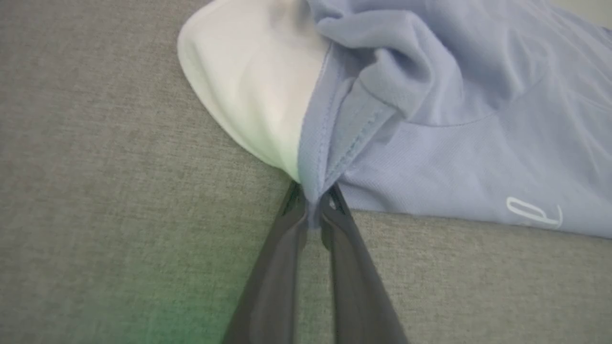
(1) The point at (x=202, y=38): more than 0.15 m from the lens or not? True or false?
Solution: false
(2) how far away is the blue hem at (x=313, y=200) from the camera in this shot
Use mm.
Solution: 89 mm
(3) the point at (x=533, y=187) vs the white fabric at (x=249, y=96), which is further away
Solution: the point at (x=533, y=187)
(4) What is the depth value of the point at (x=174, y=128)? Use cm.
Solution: 10.4 cm
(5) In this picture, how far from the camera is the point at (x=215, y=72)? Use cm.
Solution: 10.2 cm
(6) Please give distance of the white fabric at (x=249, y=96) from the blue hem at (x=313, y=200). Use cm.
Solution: 5.2 cm
